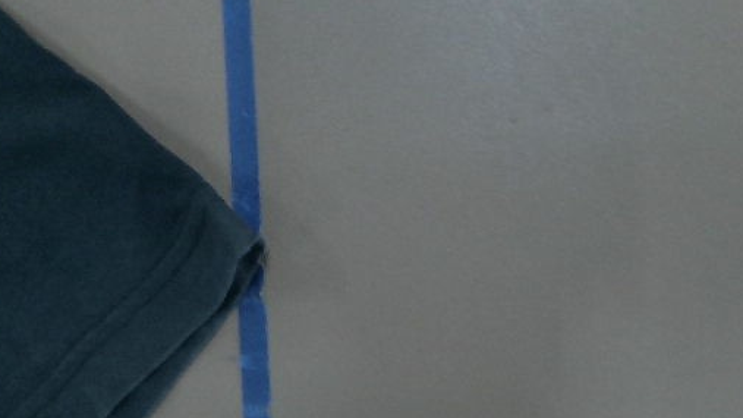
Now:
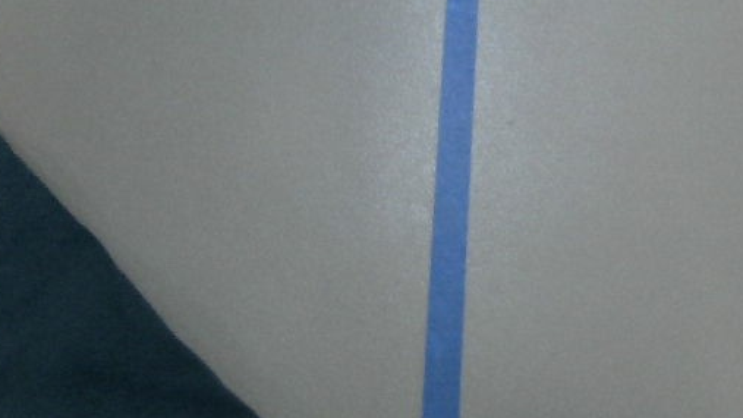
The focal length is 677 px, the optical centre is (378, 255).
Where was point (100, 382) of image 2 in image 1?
[1, 88]
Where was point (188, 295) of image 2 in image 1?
[51, 17]
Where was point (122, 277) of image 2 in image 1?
[2, 12]
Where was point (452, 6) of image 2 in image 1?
out of view
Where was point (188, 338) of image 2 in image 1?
[57, 48]
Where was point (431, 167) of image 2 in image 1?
out of view
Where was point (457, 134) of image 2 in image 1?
out of view
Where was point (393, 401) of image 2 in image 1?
[208, 67]
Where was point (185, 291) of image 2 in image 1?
[48, 14]
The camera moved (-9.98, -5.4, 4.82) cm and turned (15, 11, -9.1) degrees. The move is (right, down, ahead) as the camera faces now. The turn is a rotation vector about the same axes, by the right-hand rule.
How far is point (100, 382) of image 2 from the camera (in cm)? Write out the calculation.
In image 1: (1, 88)
Lens distortion: small
Without the rotation = (1, 88) rotated by (-15, -11, 9.1) degrees = (-148, 186)
Shift in x = -148 - 100 = -248 px
Pixels from centre = -148 - 378 = -526 px
Depth = (focal length × move right - pixels from centre × move ahead) / shift = (677 × (-9.98) - (-526) × 4.82) / (-248) = (-6756.46 - (-2535.32)) / (-248) = -4221.14 / (-248) = 17.0 cm
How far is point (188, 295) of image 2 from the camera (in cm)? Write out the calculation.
In image 1: (51, 17)
Lens distortion: small
Without the rotation = (51, 17) rotated by (-15, -11, 9.1) degrees = (-66, 128)
Shift in x = -66 - 188 = -254 px
Pixels from centre = -66 - 378 = -444 px
Depth = (focal length × move right - pixels from centre × move ahead) / shift = (677 × (-9.98) - (-444) × 4.82) / (-254) = (-6756.46 - (-2140.08)) / (-254) = -4616.38 / (-254) = 18.2 cm
